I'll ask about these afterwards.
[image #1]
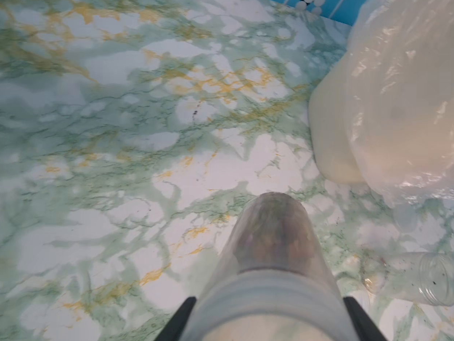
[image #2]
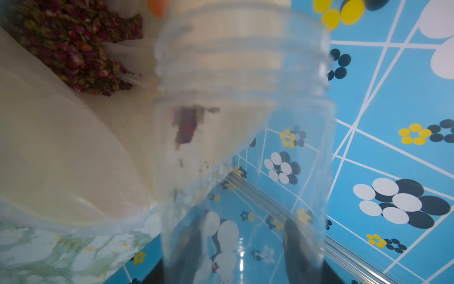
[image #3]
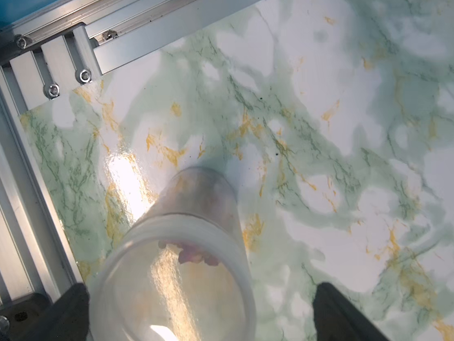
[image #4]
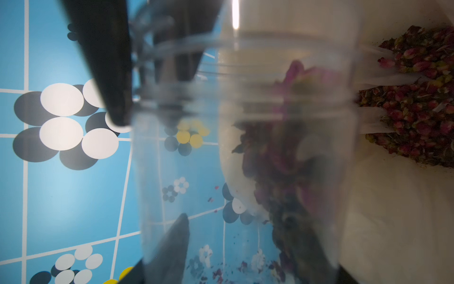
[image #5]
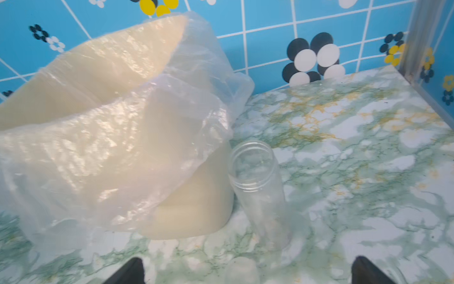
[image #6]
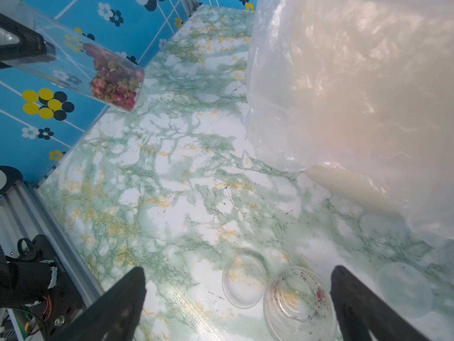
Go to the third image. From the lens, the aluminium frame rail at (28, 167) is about 20.5 centimeters away.
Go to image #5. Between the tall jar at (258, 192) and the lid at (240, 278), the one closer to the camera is the tall jar.
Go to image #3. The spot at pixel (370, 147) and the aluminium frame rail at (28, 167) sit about 26.4 centimeters from each other.
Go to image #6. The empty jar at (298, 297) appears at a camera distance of 27.0 centimeters.
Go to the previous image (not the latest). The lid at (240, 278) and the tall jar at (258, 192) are 16.4 centimeters apart.
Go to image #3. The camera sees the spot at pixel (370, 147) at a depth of 21.4 centimeters.
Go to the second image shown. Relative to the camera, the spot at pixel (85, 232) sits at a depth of 8.1 centimeters.
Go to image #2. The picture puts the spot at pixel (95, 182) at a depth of 8.4 centimeters.
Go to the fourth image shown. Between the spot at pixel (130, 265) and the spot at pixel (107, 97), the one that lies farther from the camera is the spot at pixel (130, 265).
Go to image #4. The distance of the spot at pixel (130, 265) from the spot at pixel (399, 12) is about 58.5 centimeters.
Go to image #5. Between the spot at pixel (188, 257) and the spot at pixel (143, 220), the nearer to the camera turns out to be the spot at pixel (143, 220).
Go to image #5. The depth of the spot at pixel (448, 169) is 32.2 centimeters.
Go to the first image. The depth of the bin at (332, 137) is 35.8 centimeters.
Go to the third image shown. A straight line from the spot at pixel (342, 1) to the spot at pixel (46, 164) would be 25.4 centimeters long.
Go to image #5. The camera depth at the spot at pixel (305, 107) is 51.1 centimeters.
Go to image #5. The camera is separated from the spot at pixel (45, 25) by 53.4 centimeters.
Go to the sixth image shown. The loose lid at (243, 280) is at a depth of 29.6 centimeters.
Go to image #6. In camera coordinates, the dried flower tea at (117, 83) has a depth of 23.9 centimeters.
